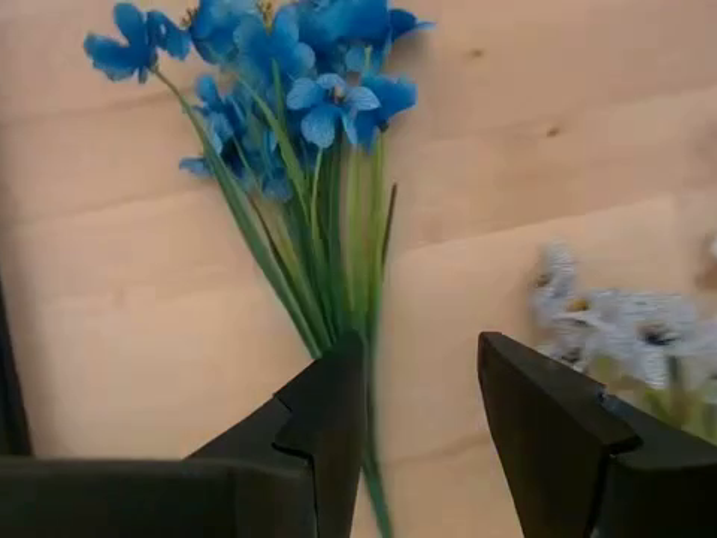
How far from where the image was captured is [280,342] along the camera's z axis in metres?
0.227

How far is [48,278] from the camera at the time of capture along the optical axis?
0.230m

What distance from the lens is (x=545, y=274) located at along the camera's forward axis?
0.226m

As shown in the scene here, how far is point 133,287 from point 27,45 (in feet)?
0.416

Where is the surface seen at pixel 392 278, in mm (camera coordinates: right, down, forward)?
(16, 5, 228)

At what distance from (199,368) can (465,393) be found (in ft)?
0.410

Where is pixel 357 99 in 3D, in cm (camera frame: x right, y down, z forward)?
(0.0, -7.1, 20.3)

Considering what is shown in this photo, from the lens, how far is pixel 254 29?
202 mm

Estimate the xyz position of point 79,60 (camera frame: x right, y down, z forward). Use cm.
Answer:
(-13.3, -9.9, 23.4)

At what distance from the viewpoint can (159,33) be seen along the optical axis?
0.210 metres

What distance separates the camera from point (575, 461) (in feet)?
0.205

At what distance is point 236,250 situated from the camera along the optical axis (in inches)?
9.03

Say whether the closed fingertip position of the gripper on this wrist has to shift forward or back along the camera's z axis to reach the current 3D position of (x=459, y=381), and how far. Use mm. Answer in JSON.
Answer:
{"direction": "forward", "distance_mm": 116}

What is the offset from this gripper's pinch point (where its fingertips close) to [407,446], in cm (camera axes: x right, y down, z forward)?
(0.9, 6.3, 11.5)

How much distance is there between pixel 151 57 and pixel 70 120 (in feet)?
0.175

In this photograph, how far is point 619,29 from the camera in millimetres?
230

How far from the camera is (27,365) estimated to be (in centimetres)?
22.9

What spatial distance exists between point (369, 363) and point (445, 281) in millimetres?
52

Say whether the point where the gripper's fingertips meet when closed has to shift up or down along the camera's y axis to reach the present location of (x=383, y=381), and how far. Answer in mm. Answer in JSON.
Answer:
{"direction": "down", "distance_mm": 33}

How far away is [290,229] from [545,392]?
0.548 ft

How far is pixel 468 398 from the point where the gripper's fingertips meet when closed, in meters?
0.128

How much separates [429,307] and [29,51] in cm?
22.6
